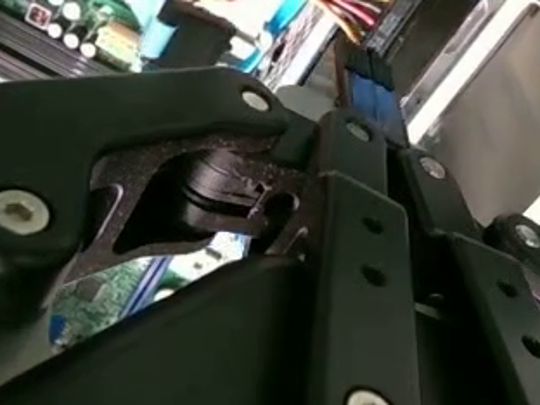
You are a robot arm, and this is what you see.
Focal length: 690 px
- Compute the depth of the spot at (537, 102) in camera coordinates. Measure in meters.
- Close to 0.272 m.
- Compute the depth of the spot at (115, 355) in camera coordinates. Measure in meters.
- Close to 0.069 m.
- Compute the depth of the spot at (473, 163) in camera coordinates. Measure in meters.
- Close to 0.305 m.
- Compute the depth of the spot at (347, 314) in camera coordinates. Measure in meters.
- Close to 0.077 m.
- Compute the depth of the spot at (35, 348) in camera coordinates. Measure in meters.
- Close to 0.075 m.
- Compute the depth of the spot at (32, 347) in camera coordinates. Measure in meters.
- Close to 0.075 m.
